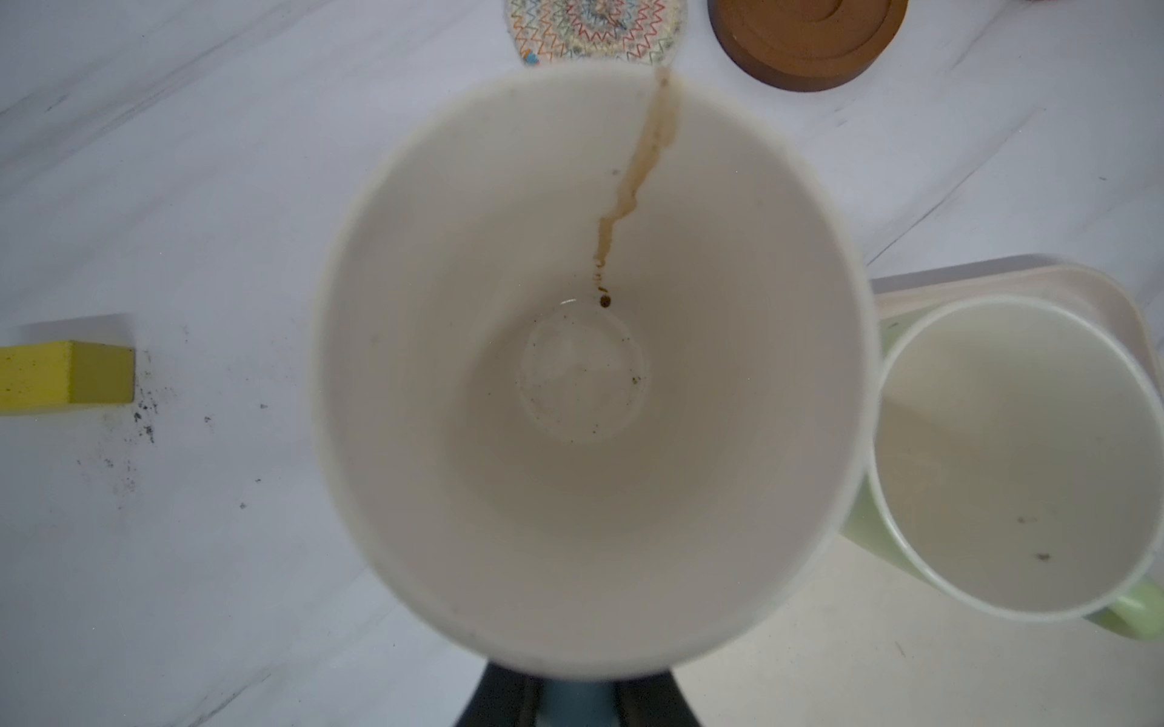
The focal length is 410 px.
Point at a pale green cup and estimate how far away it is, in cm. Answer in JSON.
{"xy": [1012, 495], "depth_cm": 13.8}
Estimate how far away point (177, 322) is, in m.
0.227
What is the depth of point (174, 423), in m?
0.221
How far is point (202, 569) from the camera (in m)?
0.212
